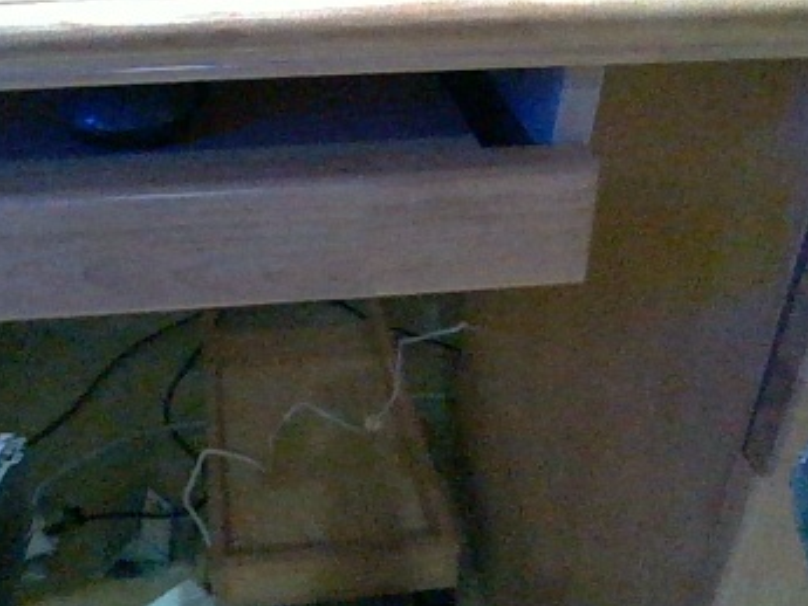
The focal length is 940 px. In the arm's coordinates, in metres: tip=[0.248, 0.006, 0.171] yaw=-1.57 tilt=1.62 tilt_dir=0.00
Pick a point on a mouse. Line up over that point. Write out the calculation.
Mouse: pixel (134, 113)
Where the gripper would land: (401, 491)
Error right in the image ≈ -0.073 m
Error up in the image ≈ 0.214 m
Image right, in the arm's axes = (cos(yaw), sin(yaw)) = (cos(-1.57), sin(-1.57)) = (0.001, -1.000)
Image up, in the arm's axes = (-sin(yaw), cos(yaw)) = (1.000, 0.001)
Move = error right × image right + error up × image up = -0.073 × (0.001, -1.000) + 0.214 × (1.000, 0.001) = (0.214, 0.073) m
Target = tip + move = (0.248, 0.006) + (0.214, 0.073) = (0.462, 0.079) m
Distance to move = √(0.214² + 0.073²) = 0.226 m
Lined up before the move (within 0.02 m)? 0.226 ≥ 0.02, so no
